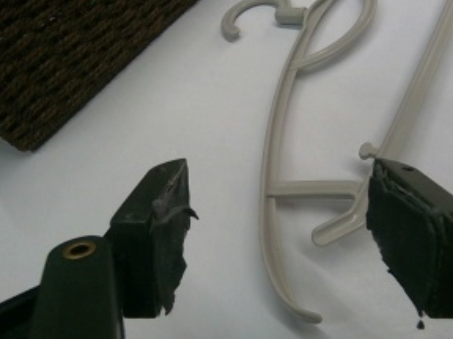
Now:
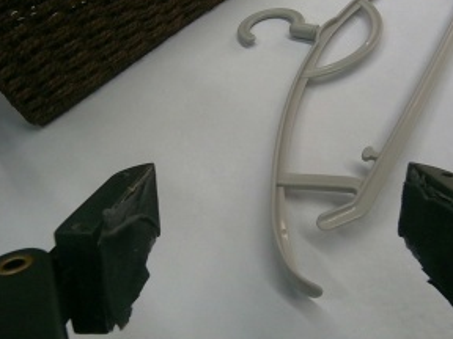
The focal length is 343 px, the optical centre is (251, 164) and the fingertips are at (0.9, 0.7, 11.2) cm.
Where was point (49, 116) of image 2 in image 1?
[37, 141]
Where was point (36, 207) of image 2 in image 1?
[38, 236]
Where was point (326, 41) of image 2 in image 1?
[315, 24]
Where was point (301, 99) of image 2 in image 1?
[291, 93]
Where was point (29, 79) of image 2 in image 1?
[8, 107]
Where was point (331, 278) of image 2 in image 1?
[333, 298]
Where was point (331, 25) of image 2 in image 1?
[319, 5]
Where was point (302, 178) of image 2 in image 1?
[295, 186]
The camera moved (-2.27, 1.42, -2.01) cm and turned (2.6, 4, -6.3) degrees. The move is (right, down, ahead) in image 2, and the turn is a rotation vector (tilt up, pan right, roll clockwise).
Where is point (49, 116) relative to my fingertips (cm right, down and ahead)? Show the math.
Match in image 1: (37, 141)
Lens distortion: small
With the camera's turn undone = (37, 141) rotated by (-2.6, -4, 6.3) degrees = (6, 130)
Parallax in x = 6 - 49 = -43 px
Pixels from centre = 6 - 251 = -245 px
Depth = (focal length · move right - pixels from centre · move ahead) / parallax = (343 · (-2.27) - (-245) · (-2.01)) / (-43) = (-778.61 - 492.45) / (-43) = -1271.06 / (-43) = 29.6 cm
Right of the camera = (x - centre x) · depth / focal length = (49 - 251) · 29.6 / 343 = -17.4 cm
Down from the camera = (y - centre y) · depth / focal length = (116 - 164) · 29.6 / 343 = -4.1 cm
Offset = (right, down, depth) - fingertips = (-17.4, -4.1, 29.6) - (0.9, 0.7, 11.2) = (-18.3, -4.8, 18.4) cm
Between the fingers? no
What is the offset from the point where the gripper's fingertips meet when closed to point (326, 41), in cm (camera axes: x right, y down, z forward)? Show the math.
Match in image 1: (315, 24)
Lens distortion: small
With the camera's turn undone = (315, 24) rotated by (-2.6, -4, 6.3) degrees = (303, 50)
Parallax in x = 303 - 326 = -23 px
Pixels from centre = 303 - 251 = 52 px
Depth = (focal length · move right - pixels from centre · move ahead) / parallax = (343 · (-2.27) - 52 · (-2.01)) / (-23) = (-778.61 - (-104.52)) / (-23) = -674.09 / (-23) = 29.3 cm
Right of the camera = (x - centre x) · depth / focal length = (326 - 251) · 29.3 / 343 = 6.4 cm
Down from the camera = (y - centre y) · depth / focal length = (41 - 164) · 29.3 / 343 = -10.5 cm
Offset = (right, down, depth) - fingertips = (6.4, -10.5, 29.3) - (0.9, 0.7, 11.2) = (5.5, -11.2, 18.1) cm
Between the fingers? no
